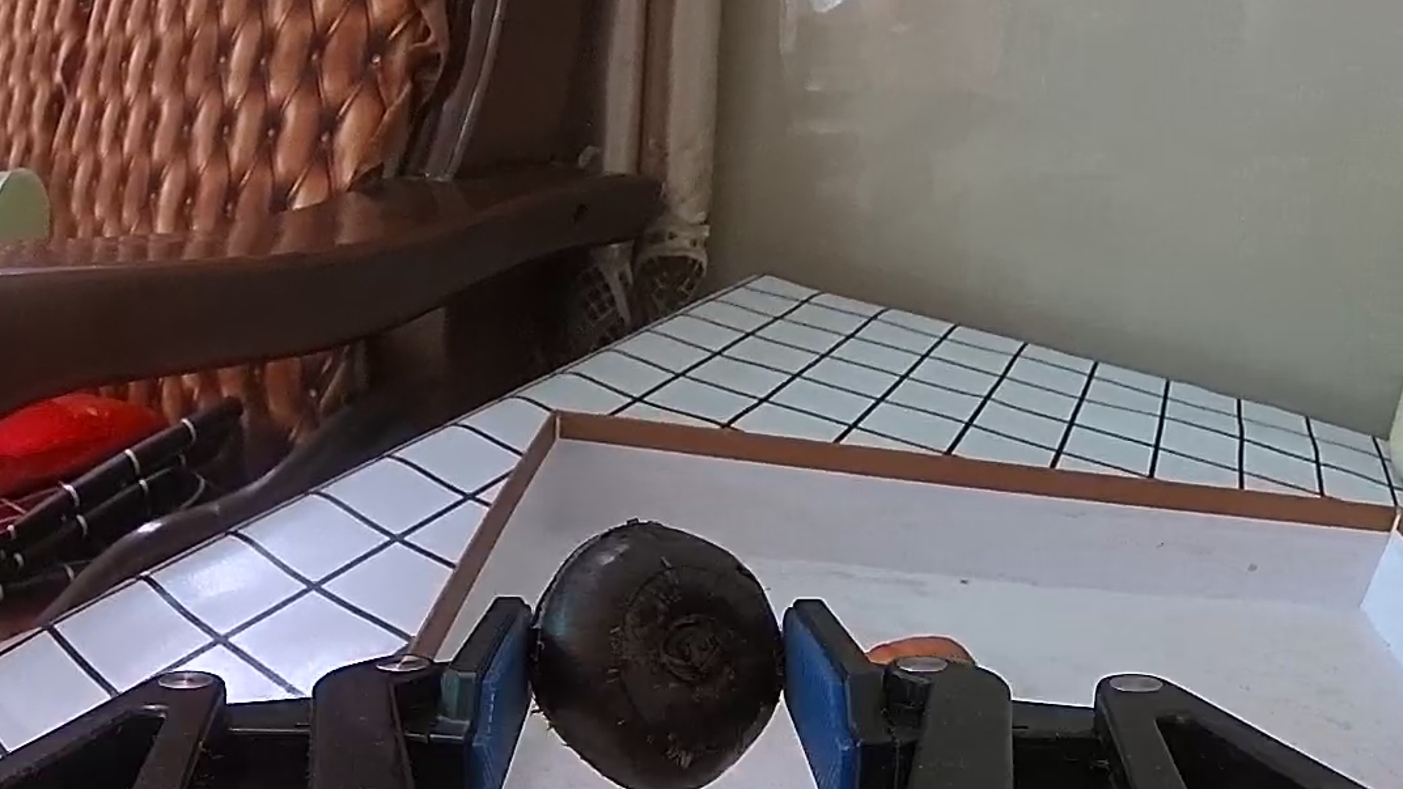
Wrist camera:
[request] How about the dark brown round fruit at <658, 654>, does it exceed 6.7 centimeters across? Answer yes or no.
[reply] No
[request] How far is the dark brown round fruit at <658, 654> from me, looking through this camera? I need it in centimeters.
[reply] Approx. 13.6 centimeters
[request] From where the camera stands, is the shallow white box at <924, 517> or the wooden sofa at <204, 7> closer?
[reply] The shallow white box
